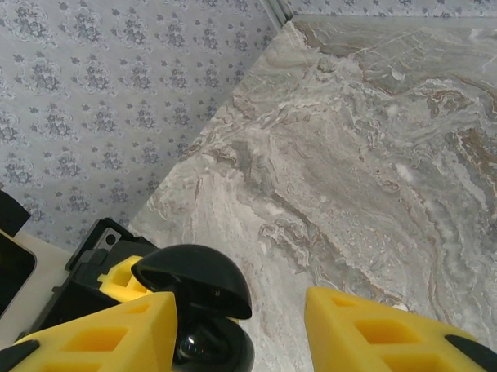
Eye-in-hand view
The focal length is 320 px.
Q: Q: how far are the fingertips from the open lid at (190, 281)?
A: 0.8 in
